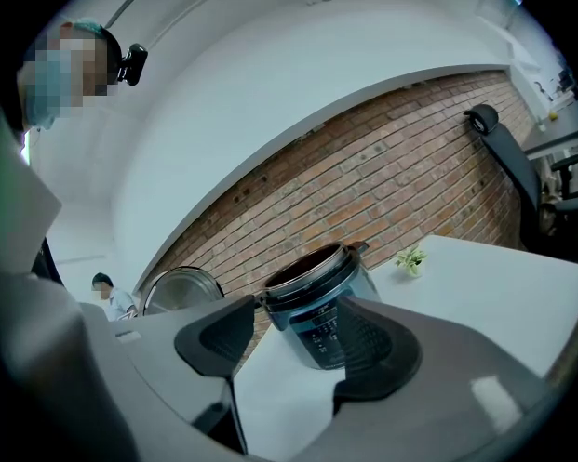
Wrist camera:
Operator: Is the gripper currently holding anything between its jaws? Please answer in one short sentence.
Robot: The gripper does not appear to be holding anything.
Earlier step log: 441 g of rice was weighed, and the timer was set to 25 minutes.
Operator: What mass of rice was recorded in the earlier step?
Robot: 441 g.
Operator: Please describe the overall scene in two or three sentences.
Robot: A gripper with two dark fingertips faces a white table on which an open cooker and a small green plant stand. Behind the table is a brick wall beneath a white surface, with a dark office chair to the right. Two people with pixelated faces are visible on the left side of the view.
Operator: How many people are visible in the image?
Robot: Two people.
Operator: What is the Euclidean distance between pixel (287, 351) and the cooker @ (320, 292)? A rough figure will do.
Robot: Roughly 297mm in a straight line.
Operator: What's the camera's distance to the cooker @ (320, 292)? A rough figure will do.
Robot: I'd estimate 202mm.
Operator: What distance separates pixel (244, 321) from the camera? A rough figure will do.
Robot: I'd estimate 80mm.
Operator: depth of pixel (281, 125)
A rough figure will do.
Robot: Roughly 492mm from the viewpoint.
